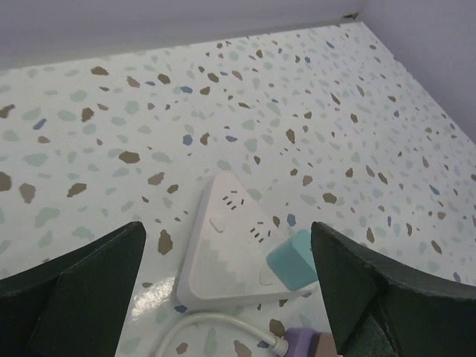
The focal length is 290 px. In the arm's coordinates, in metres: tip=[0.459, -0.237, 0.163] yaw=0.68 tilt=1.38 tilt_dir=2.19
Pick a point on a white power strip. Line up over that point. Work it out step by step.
White power strip: at (225, 271)
Where the gripper would land: (192, 274)
Offset right in the image ~ 0.029 m
Offset up in the image ~ 0.006 m
Image right, in the arm's axes = (cos(yaw), sin(yaw)) = (cos(0.68), sin(0.68)) = (0.778, 0.629)
Image up, in the arm's axes = (-sin(yaw), cos(yaw)) = (-0.629, 0.778)
Move = offset right * image right + offset up * image up = 0.029 * (0.778, 0.629) + 0.006 * (-0.629, 0.778) = (0.019, 0.023) m
New position = tip + move = (0.459, -0.237) + (0.019, 0.023) = (0.478, -0.214) m
Length of the move = sqrt(0.019**2 + 0.023**2) = 0.030 m
Lined up before moving (within 0.02 m)? 0.030 >= 0.02, so no
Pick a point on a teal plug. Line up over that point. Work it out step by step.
Teal plug: at (291, 260)
Where the gripper would land: (192, 274)
Offset right in the image ~ 0.081 m
Offset up in the image ~ 0.013 m
Image right, in the arm's axes = (cos(yaw), sin(yaw)) = (cos(0.68), sin(0.68)) = (0.778, 0.629)
Image up, in the arm's axes = (-sin(yaw), cos(yaw)) = (-0.629, 0.778)
Move = offset right * image right + offset up * image up = 0.081 * (0.778, 0.629) + 0.013 * (-0.629, 0.778) = (0.055, 0.061) m
New position = tip + move = (0.459, -0.237) + (0.055, 0.061) = (0.514, -0.176) m
Length of the move = sqrt(0.055**2 + 0.061**2) = 0.082 m
Lined up before moving (within 0.02 m)? 0.082 >= 0.02, so no
